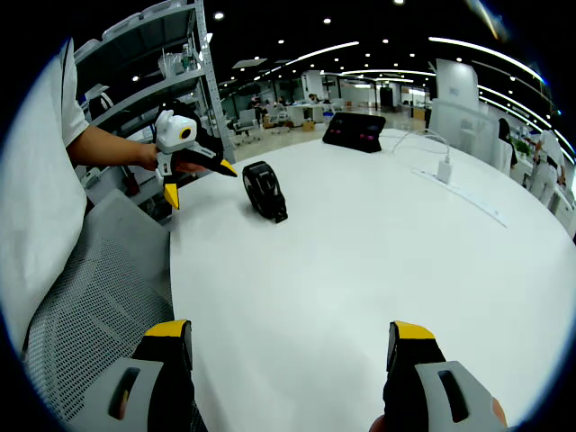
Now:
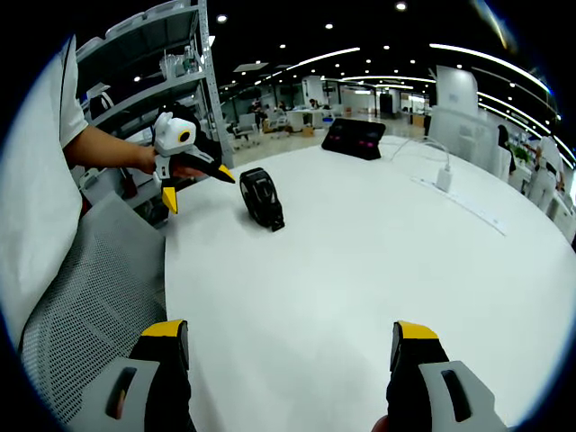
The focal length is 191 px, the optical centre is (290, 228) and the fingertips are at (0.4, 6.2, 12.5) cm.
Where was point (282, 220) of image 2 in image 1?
[285, 212]
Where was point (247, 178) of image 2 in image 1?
[249, 171]
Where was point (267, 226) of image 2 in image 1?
[271, 218]
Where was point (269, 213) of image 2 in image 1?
[272, 206]
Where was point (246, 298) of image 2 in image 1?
[250, 291]
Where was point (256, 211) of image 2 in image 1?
[260, 203]
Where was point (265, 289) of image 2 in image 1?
[269, 281]
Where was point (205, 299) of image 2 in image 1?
[210, 293]
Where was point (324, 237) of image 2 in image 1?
[326, 229]
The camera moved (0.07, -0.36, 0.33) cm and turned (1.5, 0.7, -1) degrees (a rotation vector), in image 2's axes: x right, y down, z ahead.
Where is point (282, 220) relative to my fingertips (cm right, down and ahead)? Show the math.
Match in image 1: (285, 212)
Lens distortion: small
Corrected for the turn = (285, 212) rotated by (-1.5, -0.7, 1) degrees = (283, 217)
Disparity in y = 217 − 220 = -3 px, too small to triangulate
Estimated depth ≈ 32.3 cm
Right of the camera = (x − centre x) × depth / focal length = (282 − 290) × 32.3 / 191 = -1.4 cm
Down from the camera = (y − centre y) × depth / focal length = (220 − 228) × 32.3 / 191 = -1.4 cm
Offset = (right, down, depth) − fingertips = (-1.4, -1.4, 32.3) − (0.4, 6.2, 12.5) = (-1.8, -7.6, 19.8) cm
Between the fingers? no
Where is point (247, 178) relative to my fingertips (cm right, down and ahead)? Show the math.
Match in image 1: (249, 171)
Lens distortion: small
Corrected for the turn = (249, 171) rotated by (-1.5, -0.7, 1) degrees = (248, 176)
Disparity in y = 176 − 178 = -2 px, too small to triangulate
Estimated depth ≈ 30.8 cm
Right of the camera ≈ -7.4 cm
Down from the camera ≈ -8.4 cm
Offset = (right, down, depth) − fingertips = (-7.4, -8.4, 30.8) − (0.4, 6.2, 12.5) = (-7.8, -14.6, 18.3) cm
Between the fingers? no
